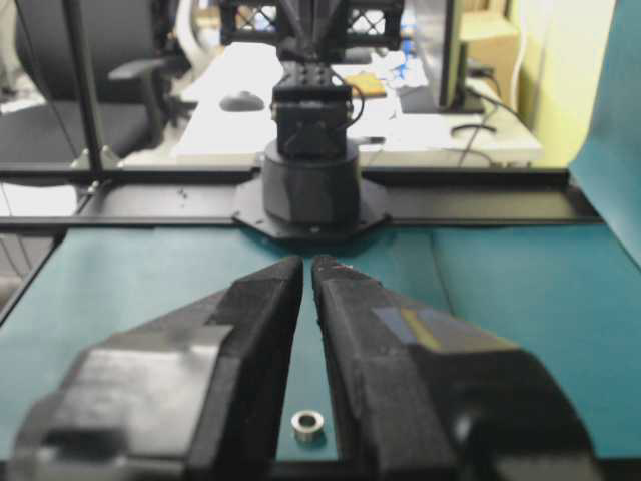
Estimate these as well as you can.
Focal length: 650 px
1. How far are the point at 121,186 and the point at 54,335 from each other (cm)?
28.0cm.
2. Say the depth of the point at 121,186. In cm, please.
73.9cm.
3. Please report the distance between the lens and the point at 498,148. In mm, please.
948mm.
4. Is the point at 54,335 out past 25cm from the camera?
Yes.
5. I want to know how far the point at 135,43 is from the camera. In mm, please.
1617mm.
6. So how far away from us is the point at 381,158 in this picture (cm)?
93.4cm.
